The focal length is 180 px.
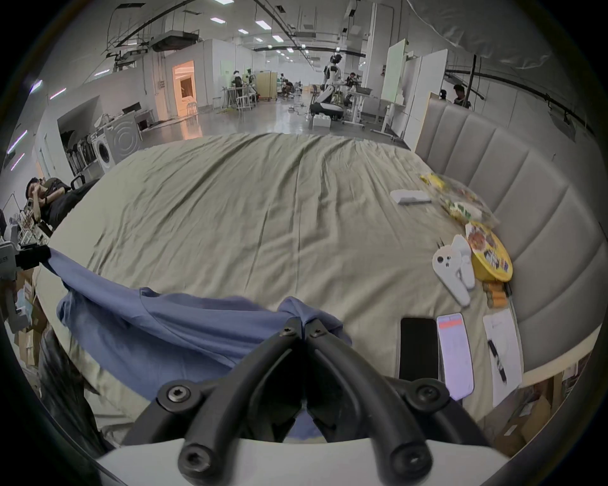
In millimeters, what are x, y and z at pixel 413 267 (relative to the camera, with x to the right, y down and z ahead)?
(219, 48, 318)

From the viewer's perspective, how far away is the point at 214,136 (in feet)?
2.661

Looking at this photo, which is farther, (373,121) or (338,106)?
(373,121)

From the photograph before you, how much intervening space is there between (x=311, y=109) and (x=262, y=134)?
3.291 m

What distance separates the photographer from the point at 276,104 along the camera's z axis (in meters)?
4.659

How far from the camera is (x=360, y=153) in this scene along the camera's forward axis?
2.234 feet

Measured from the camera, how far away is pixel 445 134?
519 mm

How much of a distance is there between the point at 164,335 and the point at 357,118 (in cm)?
435.1

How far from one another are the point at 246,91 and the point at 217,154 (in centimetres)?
590.2

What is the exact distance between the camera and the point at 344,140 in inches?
30.87

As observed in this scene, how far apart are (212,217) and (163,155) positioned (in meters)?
0.715

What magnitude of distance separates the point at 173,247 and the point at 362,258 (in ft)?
1.253

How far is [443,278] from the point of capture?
28.8 cm

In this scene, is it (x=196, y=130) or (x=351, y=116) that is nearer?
(x=196, y=130)

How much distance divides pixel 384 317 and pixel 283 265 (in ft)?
0.622

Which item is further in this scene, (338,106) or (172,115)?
(172,115)

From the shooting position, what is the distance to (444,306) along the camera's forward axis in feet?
0.857

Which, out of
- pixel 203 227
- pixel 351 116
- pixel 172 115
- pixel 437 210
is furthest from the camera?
pixel 172 115

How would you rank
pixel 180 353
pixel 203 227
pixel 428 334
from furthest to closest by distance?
pixel 203 227
pixel 428 334
pixel 180 353

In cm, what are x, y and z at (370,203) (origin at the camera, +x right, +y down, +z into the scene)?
(17.3, -10.4, 44.2)

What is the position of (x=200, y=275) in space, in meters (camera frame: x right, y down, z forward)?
(-0.183, 0.057, 0.280)

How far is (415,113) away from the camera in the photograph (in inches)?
79.01

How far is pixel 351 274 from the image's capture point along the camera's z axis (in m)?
0.304
